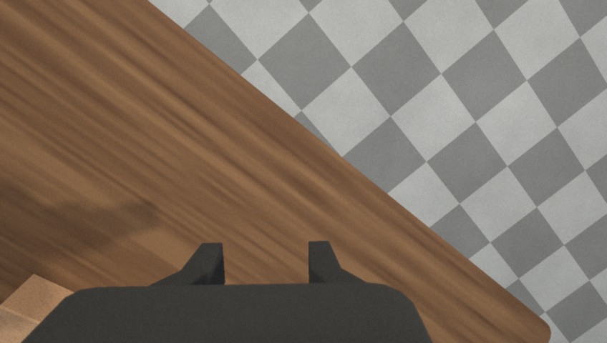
**How far off is the spot at pixel 90,123 from whoever took this picture? Use inches. Number only.**
7.0

**Looking at this photo, what's the depth of the spot at pixel 282,58? Use inches. Number only.**
6.9

**Figure out whether the spot at pixel 548,246 or the spot at pixel 0,28 is nearer the camera.**
spot at pixel 0,28

**Estimate the true distance between the spot at pixel 90,123 and the spot at pixel 508,120. Use inches. Number only.**
7.7

**From the camera, how far is the spot at pixel 134,250? Use inches. Number only.**
7.7

**Give the depth of the spot at pixel 70,33 relative to the camera. Use inches. Number only.**
6.5

**What distance separates the spot at pixel 508,120 from the camera? Use inches. Number only.**
7.6

**Tell me how far it is between the spot at pixel 70,33 and the spot at pixel 134,250. Use inches. Number only.**
4.0

